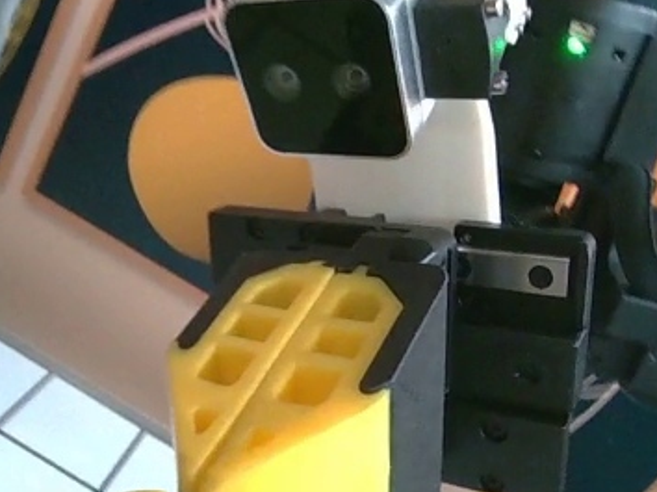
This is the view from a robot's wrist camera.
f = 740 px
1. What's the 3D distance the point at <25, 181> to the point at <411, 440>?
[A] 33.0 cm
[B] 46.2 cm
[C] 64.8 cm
[C] 64.8 cm
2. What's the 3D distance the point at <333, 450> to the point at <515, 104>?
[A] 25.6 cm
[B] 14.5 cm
[B] 14.5 cm
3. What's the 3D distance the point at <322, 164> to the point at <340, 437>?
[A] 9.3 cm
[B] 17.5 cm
[A] 9.3 cm
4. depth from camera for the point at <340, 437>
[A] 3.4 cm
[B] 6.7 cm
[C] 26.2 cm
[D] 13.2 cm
[D] 13.2 cm
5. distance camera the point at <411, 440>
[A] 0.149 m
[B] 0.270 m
[A] 0.149 m
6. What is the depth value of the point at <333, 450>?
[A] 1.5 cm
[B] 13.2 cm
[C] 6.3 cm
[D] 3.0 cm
[B] 13.2 cm
